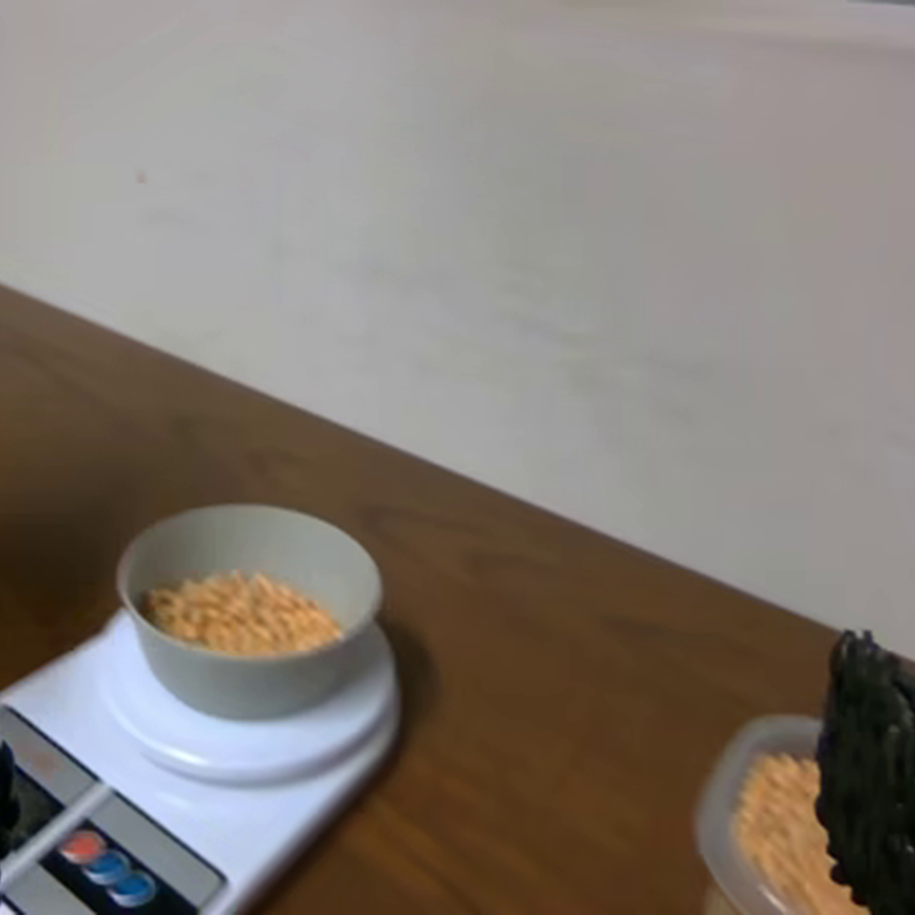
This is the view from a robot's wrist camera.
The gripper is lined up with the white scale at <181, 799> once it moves 3.5 inches left and 8.0 inches down.
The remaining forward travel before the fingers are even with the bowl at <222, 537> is 11.9 inches.
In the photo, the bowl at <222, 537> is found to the left of the gripper.
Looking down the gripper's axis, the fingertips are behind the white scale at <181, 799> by 7.1 inches.
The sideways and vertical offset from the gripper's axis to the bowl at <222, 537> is 3.6 inches left and 5.8 inches down.
